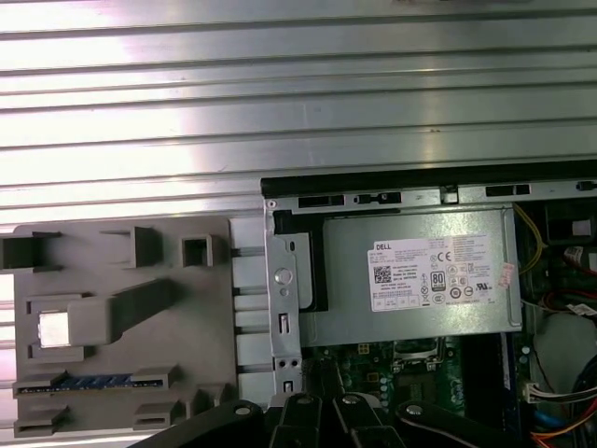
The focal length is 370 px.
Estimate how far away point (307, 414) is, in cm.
10.1
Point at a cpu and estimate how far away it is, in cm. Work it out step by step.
Position in the image: (55, 331)
Opposite edges: (52, 311), (55, 347)
Span in the image = sqrt((55 - 52)**2 + (347 - 311)**2) = 36 px
True span ~ 3.5 cm
Distance = focal length * true span / span in the image = 370 * 3.5 / 36 = 36.0 cm
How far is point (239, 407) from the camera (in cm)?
10.5
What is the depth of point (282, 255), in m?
0.211
